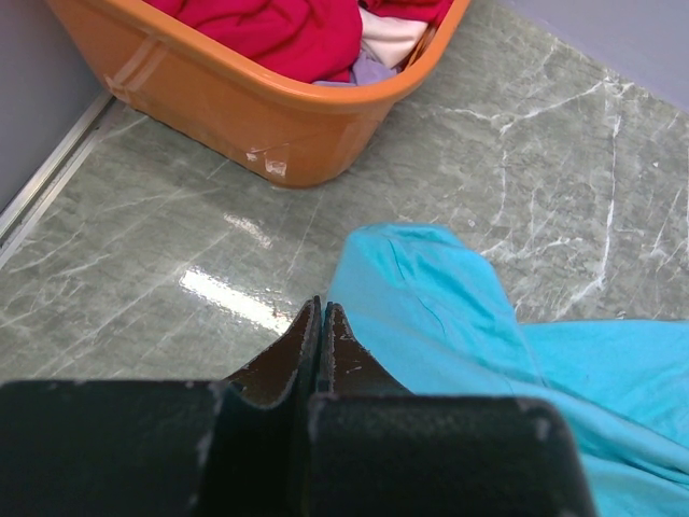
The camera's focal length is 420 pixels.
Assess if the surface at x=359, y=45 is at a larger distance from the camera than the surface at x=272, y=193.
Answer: no
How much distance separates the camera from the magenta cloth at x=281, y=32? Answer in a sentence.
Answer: The distance from the camera to the magenta cloth at x=281, y=32 comes out to 293 mm.
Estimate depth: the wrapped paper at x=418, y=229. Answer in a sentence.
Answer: I don't see the wrapped paper anywhere in the frame.
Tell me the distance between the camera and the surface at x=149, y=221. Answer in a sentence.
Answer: In this image, the depth of the surface at x=149, y=221 is roughly 341 mm.
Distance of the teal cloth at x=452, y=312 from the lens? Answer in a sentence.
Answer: The teal cloth at x=452, y=312 appears at a camera distance of 322 mm.
